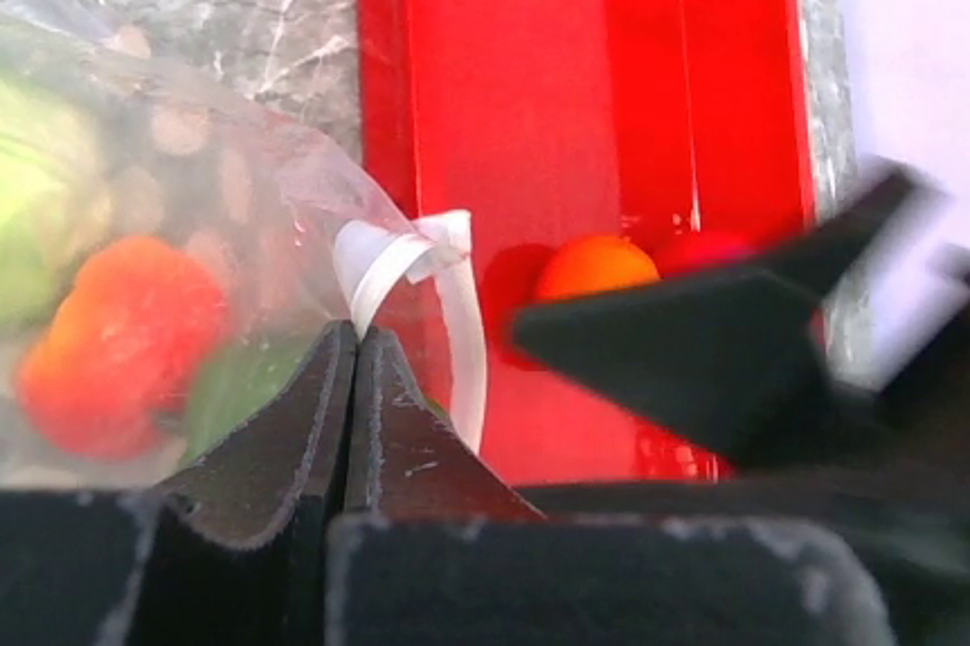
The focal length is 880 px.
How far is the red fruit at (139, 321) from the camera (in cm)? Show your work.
Real span ≈ 7.5 cm
Edge pixels: (59, 444), (184, 254)
Span in the image = √((184 - 59)² + (444 - 254)²) = 227 px
Depth = focal length · real span / span in the image = 880 · 7.5 / 227 = 29.1 cm
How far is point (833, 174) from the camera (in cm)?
69.7
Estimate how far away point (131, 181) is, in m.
0.311
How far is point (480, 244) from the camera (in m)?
0.483
